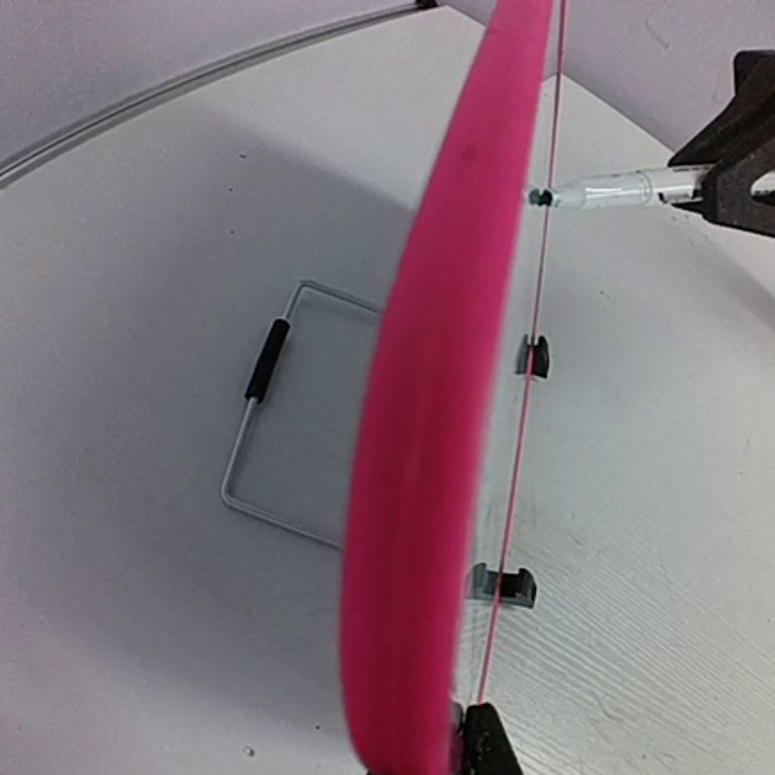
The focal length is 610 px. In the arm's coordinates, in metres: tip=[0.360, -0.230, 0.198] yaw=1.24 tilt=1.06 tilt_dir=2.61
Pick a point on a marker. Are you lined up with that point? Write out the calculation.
Marker: pixel (672, 186)
Spot straight below the gripper: (310, 745)
Error right in the image: about 0.051 m
Error up in the image: about 0.125 m
Image right, in the arm's axes = (cos(yaw), sin(yaw)) = (cos(1.24), sin(1.24)) = (0.325, 0.946)
Image up, in the arm's axes = (-sin(yaw), cos(yaw)) = (-0.946, 0.325)
Move = error right * image right + error up * image up = 0.051 * (0.325, 0.946) + 0.125 * (-0.946, 0.325) = (-0.102, 0.089) m
Goal = tip + move = (0.360, -0.230) + (-0.102, 0.089) = (0.258, -0.141) m
Length of the move = sqrt((-0.102)^2 + 0.089^2) = 0.135 m
Lined up (within 0.02 m)? 0.135 >= 0.02, so no
